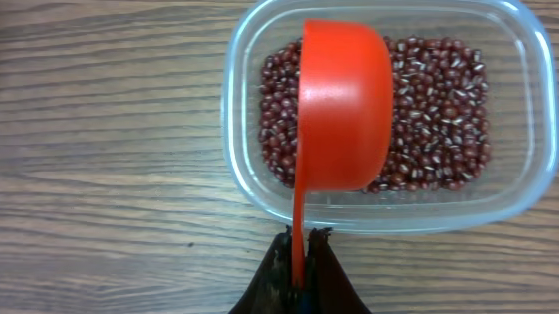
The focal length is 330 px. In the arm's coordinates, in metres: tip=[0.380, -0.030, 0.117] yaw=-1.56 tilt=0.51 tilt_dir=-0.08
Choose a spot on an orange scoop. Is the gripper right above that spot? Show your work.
Orange scoop: at (345, 100)
Spot straight below the gripper: (302, 218)
Error right in the picture ≈ 0.010 m
Error up in the picture ≈ 0.044 m
Picture right, in the arm's axes = (cos(yaw), sin(yaw)) = (cos(-1.56), sin(-1.56)) = (0.011, -1.000)
Picture up, in the arm's axes = (-sin(yaw), cos(yaw)) = (1.000, 0.011)
Move = error right × picture right + error up × picture up = 0.010 × (0.011, -1.000) + 0.044 × (1.000, 0.011) = (0.044, -0.010) m
New position = tip + move = (0.380, -0.030) + (0.044, -0.010) = (0.424, -0.040) m
Length of the move = √(0.044² + (-0.010)²) = 0.045 m
Lined up (within 0.02 m)? 0.045 ≥ 0.02, so no
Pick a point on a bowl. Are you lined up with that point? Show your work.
Bowl: at (429, 9)
Spot straight below the gripper: (302, 218)
Error right in the picture ≈ 0.063 m
Error up in the picture ≈ 0.103 m
Picture right, in the arm's axes = (cos(yaw), sin(yaw)) = (cos(-1.56), sin(-1.56)) = (0.011, -1.000)
Picture up, in the arm's axes = (-sin(yaw), cos(yaw)) = (1.000, 0.011)
Move = error right × picture right + error up × picture up = 0.063 × (0.011, -1.000) + 0.103 × (1.000, 0.011) = (0.104, -0.062) m
New position = tip + move = (0.380, -0.030) + (0.104, -0.062) = (0.484, -0.092) m
Length of the move = √(0.104² + (-0.062)²) = 0.121 m
Lined up (within 0.02 m)? 0.121 ≥ 0.02, so no
